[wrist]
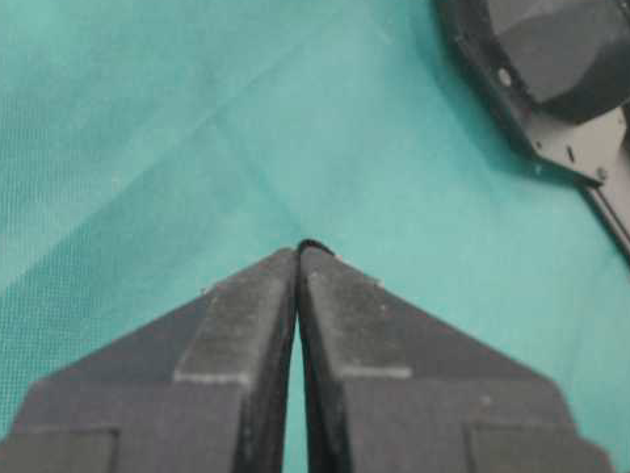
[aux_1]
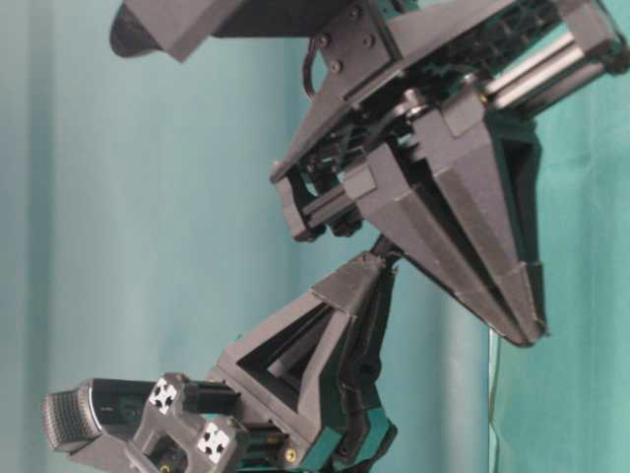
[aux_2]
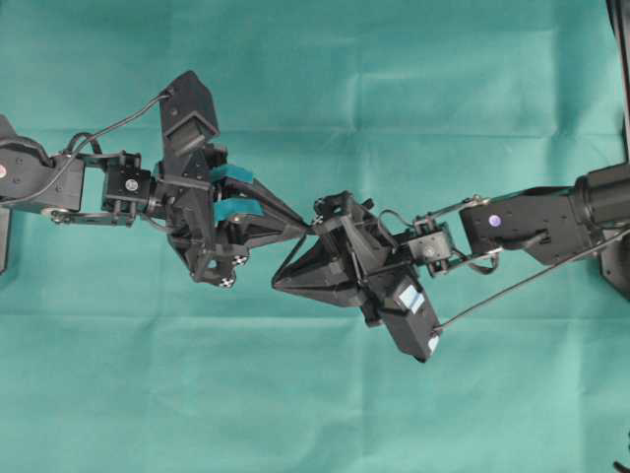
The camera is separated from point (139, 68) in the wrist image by 13.4 in.
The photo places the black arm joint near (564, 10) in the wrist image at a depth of 21.1 in.
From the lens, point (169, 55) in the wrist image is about 14.1 in away.
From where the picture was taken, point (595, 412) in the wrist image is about 20.3 in away.
